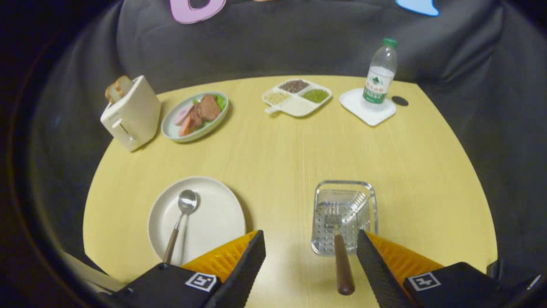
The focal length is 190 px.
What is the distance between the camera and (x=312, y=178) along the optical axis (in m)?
0.35

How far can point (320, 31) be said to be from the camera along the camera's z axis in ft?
1.61

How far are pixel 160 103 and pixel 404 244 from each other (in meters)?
0.89

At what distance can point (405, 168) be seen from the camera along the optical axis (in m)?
0.33

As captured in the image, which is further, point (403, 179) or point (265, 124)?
point (265, 124)

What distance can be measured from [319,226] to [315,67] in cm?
61.0

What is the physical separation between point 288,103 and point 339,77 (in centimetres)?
26.2

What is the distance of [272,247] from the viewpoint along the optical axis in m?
0.28

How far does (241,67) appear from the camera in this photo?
66.7cm

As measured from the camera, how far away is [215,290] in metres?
0.06

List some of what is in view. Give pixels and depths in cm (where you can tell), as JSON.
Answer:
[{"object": "fork", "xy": [341, 250]}, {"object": "spoon", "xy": [180, 221], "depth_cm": 32.3}, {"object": "plate", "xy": [217, 221], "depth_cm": 31.6}, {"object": "wire holder", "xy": [344, 217]}]

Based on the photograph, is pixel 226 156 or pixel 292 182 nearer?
pixel 292 182

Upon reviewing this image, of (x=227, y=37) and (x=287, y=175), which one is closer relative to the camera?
(x=287, y=175)

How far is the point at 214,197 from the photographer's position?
346mm

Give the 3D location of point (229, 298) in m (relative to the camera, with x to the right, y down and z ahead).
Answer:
(-0.027, 0.076, 0.063)

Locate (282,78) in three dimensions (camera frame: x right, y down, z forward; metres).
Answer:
(0.019, -0.307, 0.627)

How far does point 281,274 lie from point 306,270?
0.139ft

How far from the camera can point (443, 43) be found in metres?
0.34
